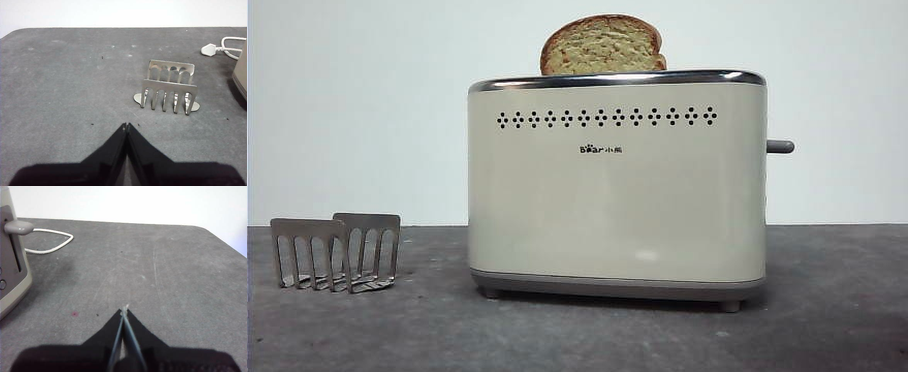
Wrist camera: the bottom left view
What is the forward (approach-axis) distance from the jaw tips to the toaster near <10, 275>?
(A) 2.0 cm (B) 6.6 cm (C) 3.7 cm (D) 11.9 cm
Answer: D
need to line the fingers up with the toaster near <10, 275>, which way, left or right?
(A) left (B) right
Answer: A
